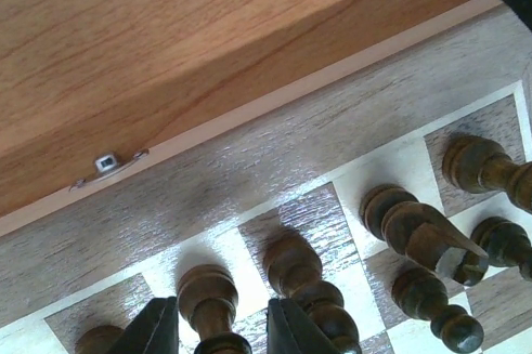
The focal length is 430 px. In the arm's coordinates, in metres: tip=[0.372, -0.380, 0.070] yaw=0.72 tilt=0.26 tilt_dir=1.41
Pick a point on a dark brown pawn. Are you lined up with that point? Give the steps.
Dark brown pawn: at (418, 292)
Going straight down, the gripper lands at: (224, 323)
Error right in the picture ~ 0.065 m
Error up in the picture ~ -0.013 m, ignoring height (the point only appears above the landing spot because of the viewpoint)
Picture right, in the arm's axes = (cos(yaw), sin(yaw)) = (cos(0.72), sin(0.72)) = (0.752, 0.659)
Picture up, in the arm's axes = (-sin(yaw), cos(yaw)) = (-0.659, 0.752)
Move = error right * picture right + error up * picture up = 0.065 * (0.752, 0.659) + (-0.013) * (-0.659, 0.752) = (0.057, 0.033) m
Goal = tip + move = (0.372, -0.380) + (0.057, 0.033) = (0.429, -0.347) m
Distance to move = sqrt(0.057**2 + 0.033**2) = 0.066 m
Lined up (within 0.02 m)? 0.066 >= 0.02, so no
